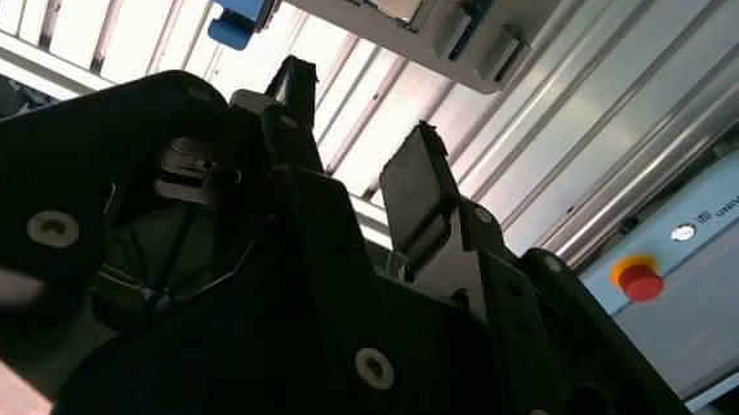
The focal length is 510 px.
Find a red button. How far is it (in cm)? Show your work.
Location: (640, 284)
Opposite edges: (625, 269), (655, 298)
Size in pixels = √((655 − 625)² + (298 − 269)²) = 42 px
Physical size ≈ 3.1 cm
Distance from the camera = focal length × physical size / size in pixels = 510 × 3.1 / 42 = 37.6 cm
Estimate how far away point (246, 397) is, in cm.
6.2
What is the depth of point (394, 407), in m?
0.061
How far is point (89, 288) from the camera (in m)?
0.069
